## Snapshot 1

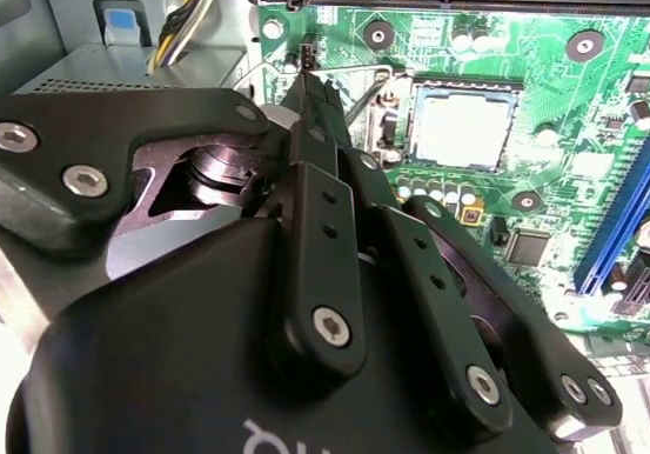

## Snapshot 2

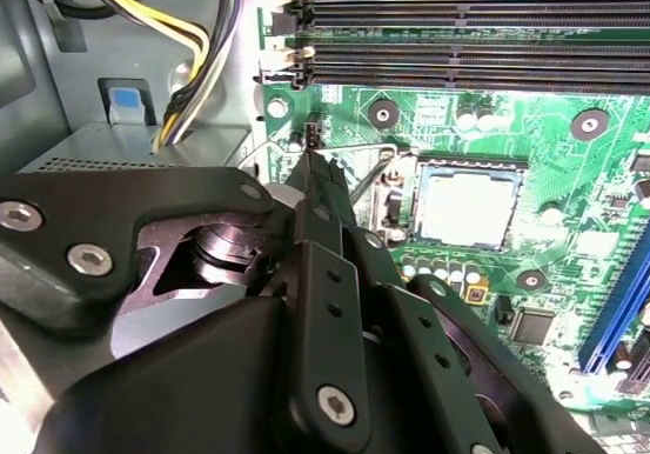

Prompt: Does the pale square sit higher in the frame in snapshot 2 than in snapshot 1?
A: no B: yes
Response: A

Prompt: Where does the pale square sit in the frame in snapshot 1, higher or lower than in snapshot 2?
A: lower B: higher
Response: B

